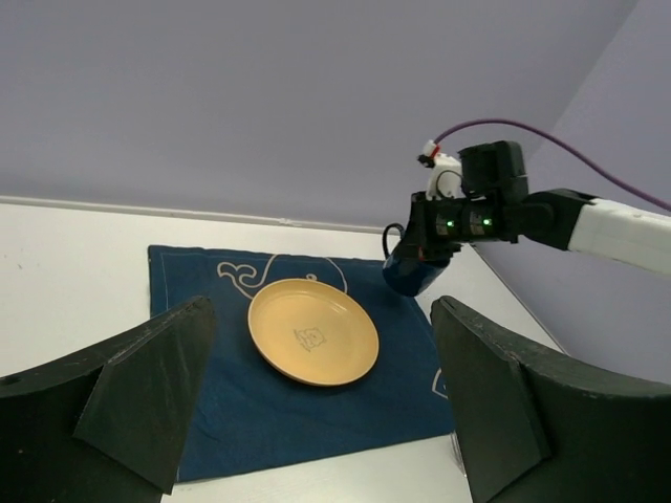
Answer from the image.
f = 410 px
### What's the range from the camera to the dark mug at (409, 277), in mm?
687 mm

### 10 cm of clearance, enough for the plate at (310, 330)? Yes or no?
no

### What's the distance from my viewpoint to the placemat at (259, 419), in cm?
48 cm

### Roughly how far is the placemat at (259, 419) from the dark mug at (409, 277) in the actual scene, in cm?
33 cm

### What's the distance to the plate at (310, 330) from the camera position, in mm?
620 mm

